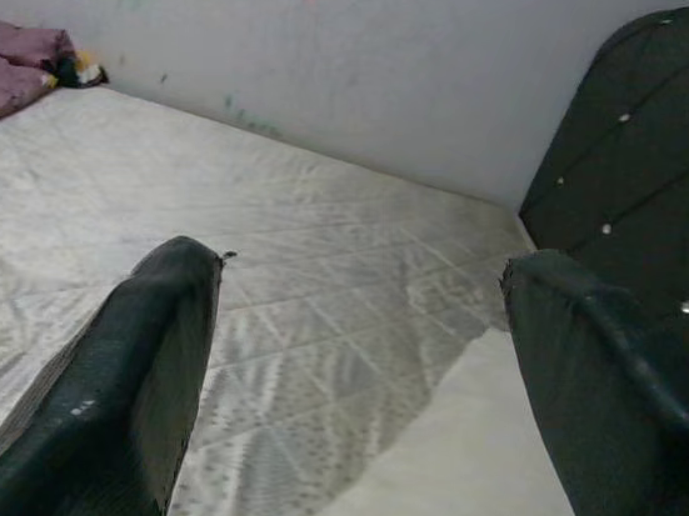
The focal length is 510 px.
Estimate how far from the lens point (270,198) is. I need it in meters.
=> In this image, the depth of point (270,198) is roughly 1.034 m.
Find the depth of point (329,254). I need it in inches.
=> Point (329,254) sits 36.0 in from the camera.
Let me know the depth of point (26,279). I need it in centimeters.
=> Point (26,279) sits 64.1 cm from the camera.
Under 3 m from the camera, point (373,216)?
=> Yep.
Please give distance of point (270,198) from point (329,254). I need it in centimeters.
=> distance from point (270,198) to point (329,254) is roughly 20.7 cm
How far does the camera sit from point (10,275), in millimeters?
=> The z-distance from the camera to point (10,275) is 637 mm.
